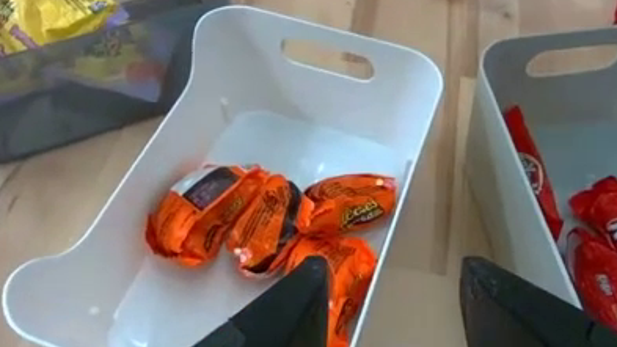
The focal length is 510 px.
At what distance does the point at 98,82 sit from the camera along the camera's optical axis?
1.012 feet

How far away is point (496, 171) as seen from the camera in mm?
255

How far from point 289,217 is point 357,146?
2.90 inches

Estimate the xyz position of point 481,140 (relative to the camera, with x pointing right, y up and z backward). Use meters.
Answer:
(0.096, 0.018, -0.275)

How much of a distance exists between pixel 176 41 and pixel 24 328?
0.175m

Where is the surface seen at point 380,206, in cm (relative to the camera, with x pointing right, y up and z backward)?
(4.2, -1.9, -28.7)

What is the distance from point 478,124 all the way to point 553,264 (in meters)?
0.098

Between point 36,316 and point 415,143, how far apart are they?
20.9 cm

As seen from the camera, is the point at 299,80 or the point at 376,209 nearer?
the point at 376,209

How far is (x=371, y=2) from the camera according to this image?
0.409 metres

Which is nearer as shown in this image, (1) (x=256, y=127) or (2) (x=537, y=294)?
(2) (x=537, y=294)

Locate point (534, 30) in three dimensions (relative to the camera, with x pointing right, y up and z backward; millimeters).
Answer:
(177, 112, -386)

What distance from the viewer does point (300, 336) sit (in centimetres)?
7.4

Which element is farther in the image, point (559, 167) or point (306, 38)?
point (559, 167)

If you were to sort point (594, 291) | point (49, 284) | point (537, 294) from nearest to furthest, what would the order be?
point (537, 294), point (49, 284), point (594, 291)

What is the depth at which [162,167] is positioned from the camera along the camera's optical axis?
0.284 m

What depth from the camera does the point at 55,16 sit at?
1.161ft

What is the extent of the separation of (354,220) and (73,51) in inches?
6.94

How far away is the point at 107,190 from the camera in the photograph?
12.70 inches

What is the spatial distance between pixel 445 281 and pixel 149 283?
0.534ft

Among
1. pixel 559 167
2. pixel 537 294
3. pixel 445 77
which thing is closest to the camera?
pixel 537 294

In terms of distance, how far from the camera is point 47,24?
13.83 inches

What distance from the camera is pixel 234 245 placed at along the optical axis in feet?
0.887
